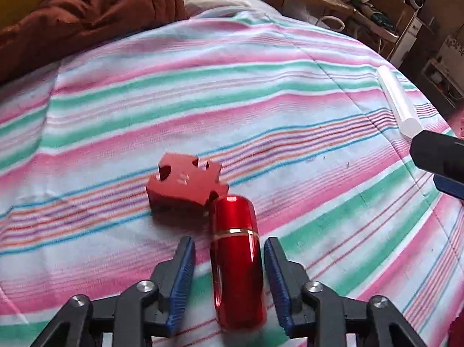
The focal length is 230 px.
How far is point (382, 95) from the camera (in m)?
0.271
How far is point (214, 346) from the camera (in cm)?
9.6
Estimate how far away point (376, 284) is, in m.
0.125
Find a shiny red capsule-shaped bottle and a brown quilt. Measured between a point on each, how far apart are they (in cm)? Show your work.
Shiny red capsule-shaped bottle: at (237, 268), depth ≈ 10.2 cm
Brown quilt: at (129, 4), depth ≈ 21.4 cm
Offset in the image plane ≈ 30.6 cm
Depth offset = 21.4 − 10.2 = 11.2 cm
Distance = √(offset in the image plane² + depth offset²) = √(30.6² + 11.2²) = 32.6 cm
